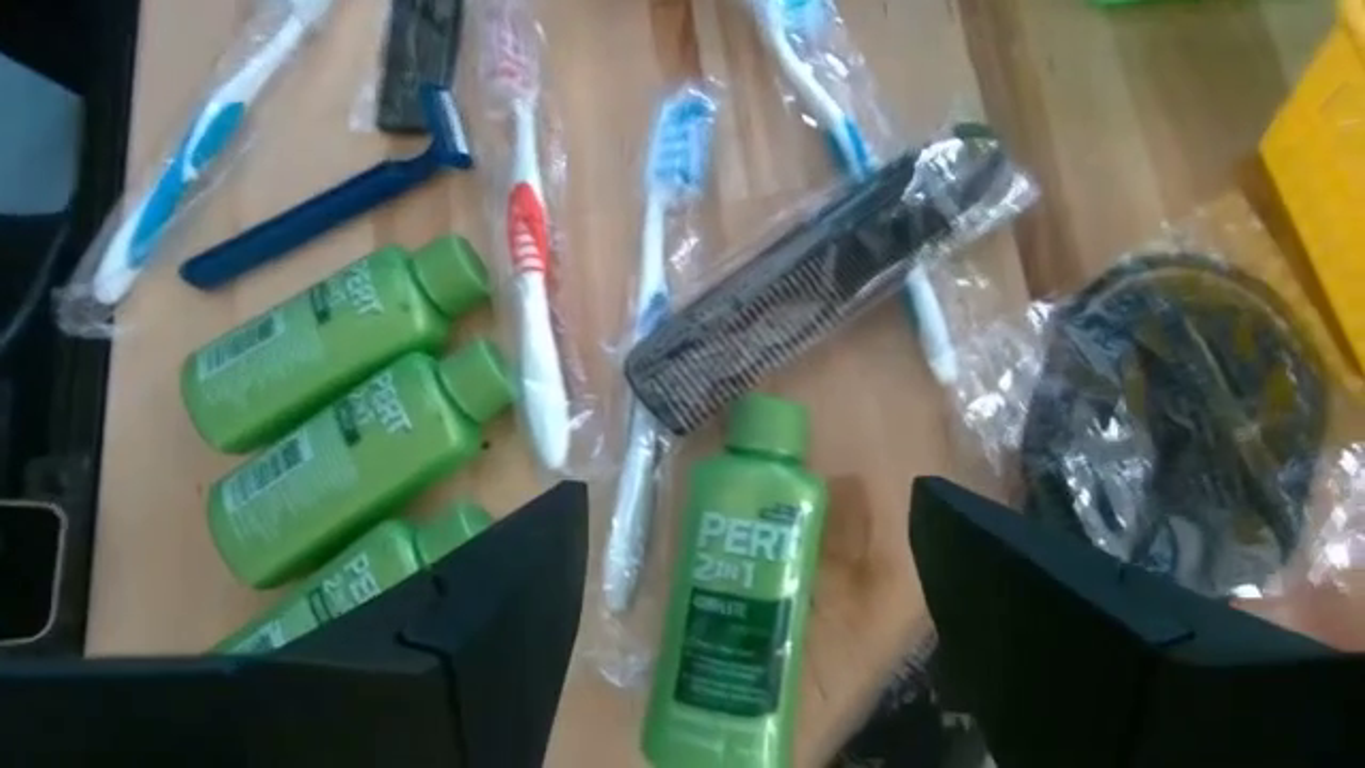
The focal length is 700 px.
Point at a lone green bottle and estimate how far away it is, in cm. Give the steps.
Pixel: (736, 566)
Endpoints: (675, 576), (810, 595)
Apparent size = √((810 - 675)² + (595 - 576)²) = 136 px
Real size ≈ 3.4 cm
Depth = focal length · real size / apparent size = 700 · 3.4 / 136 = 17.5 cm
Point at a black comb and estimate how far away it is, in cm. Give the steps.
Pixel: (832, 257)
Endpoints: (639, 397), (1004, 149)
Apparent size = √((1004 - 639)² + (397 - 149)²) = 441 px
Real size ≈ 12.6 cm
Depth = focal length · real size / apparent size = 700 · 12.6 / 441 = 20.0 cm
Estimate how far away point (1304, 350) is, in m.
0.184
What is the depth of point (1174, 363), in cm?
18.7
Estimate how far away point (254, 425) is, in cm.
20.4
